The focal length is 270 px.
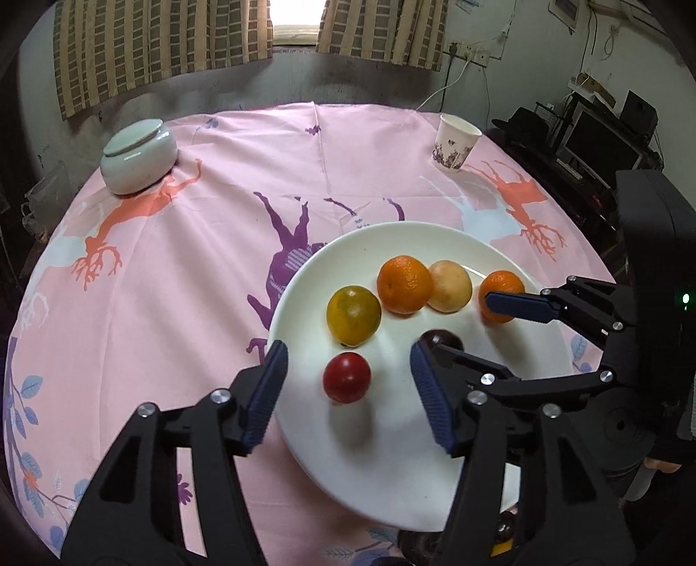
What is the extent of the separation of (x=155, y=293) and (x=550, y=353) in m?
0.374

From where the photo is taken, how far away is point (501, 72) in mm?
826

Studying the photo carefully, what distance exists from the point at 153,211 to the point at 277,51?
831 millimetres

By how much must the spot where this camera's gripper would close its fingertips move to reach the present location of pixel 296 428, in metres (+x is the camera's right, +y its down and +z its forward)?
(-0.030, 0.054, 0.006)

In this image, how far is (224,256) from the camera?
0.766ft

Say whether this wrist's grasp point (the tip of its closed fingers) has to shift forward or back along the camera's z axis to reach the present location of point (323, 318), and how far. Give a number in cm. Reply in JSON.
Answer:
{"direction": "forward", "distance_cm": 6.7}

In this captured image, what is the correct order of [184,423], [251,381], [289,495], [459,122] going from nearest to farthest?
[184,423] < [251,381] < [289,495] < [459,122]

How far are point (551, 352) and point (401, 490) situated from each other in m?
0.178

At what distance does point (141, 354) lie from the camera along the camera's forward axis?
0.548ft

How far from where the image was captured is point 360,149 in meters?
0.396

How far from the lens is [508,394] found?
0.301ft

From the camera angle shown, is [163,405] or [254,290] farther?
[254,290]

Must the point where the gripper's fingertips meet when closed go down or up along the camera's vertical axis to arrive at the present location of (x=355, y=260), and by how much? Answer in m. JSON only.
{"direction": "up", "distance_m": 0.048}

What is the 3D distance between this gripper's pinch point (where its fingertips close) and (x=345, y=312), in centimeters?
4.6

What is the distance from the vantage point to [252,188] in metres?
0.299

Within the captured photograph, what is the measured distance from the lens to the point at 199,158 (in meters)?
0.338

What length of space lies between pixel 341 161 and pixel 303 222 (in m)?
0.151

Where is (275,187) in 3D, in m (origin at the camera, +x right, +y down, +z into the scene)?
(-0.089, -0.110, 0.311)

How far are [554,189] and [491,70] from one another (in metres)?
0.638

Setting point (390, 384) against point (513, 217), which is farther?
point (513, 217)

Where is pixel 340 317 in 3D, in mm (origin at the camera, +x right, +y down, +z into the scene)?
(-5, 27, 175)

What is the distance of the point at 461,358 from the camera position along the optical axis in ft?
0.435

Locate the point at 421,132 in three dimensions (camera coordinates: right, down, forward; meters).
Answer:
(0.150, -0.291, 0.470)

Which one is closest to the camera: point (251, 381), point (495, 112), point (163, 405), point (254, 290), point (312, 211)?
point (251, 381)

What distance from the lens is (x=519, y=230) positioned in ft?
1.026

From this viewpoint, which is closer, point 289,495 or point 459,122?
point 289,495

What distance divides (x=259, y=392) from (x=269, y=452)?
0.101 metres
